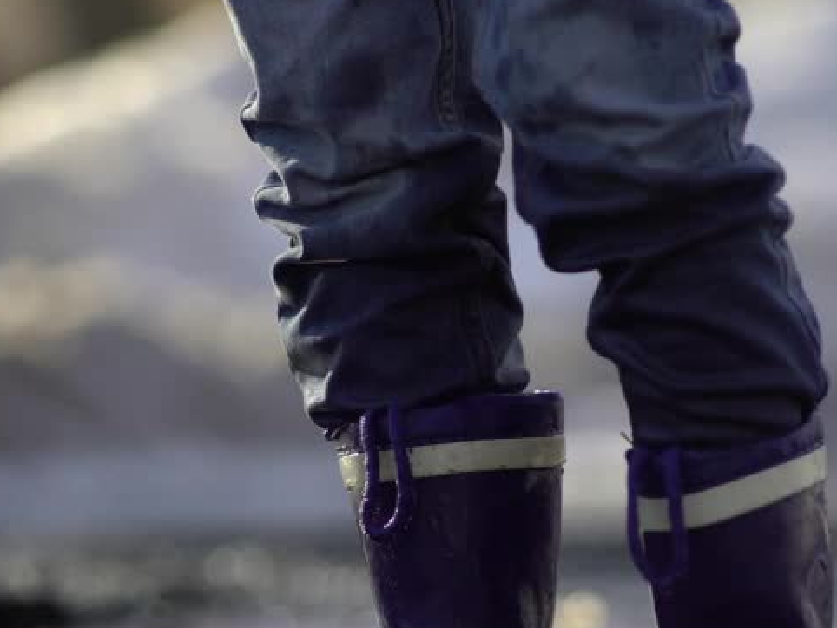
Question: How far is the boot pull strap at (669, 502) located from the white reflective stripe on boot at (461, 458)?
Options: 1.6 ft | 0.9 ft | 0.5 ft | 0.3 ft
Answer: 0.5 ft

Question: Please tell me the depth of the boot pull strap at (669, 502) as seen from the camera.
Options: 3.1 ft | 6.2 ft
Answer: 6.2 ft

Question: The length of the boot pull strap at (669, 502) is what?
Options: 0.2 ft | 0.5 ft
Answer: 0.2 ft

Question: Tell me if the white reflective stripe on boot at (461, 458) is wider than 0.09 ft.
Options: No | Yes
Answer: No

